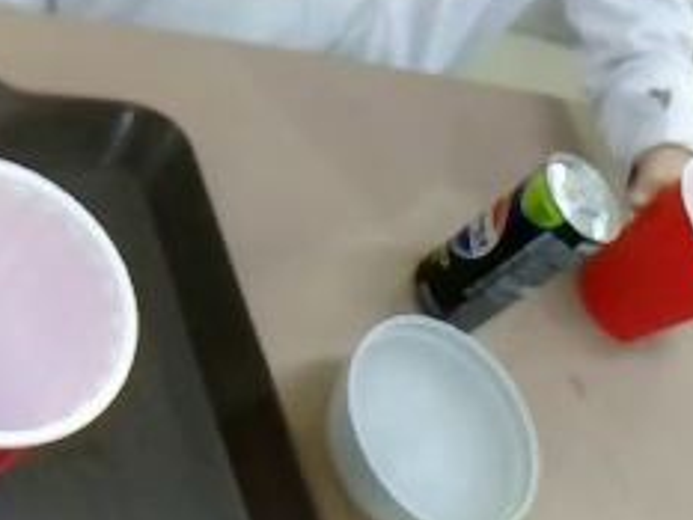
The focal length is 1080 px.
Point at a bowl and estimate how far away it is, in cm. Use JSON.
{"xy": [432, 426], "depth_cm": 54.8}
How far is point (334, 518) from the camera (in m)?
0.496
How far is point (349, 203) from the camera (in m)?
0.606
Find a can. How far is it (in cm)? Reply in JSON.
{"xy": [557, 218], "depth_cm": 52.7}
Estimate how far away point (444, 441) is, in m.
0.548
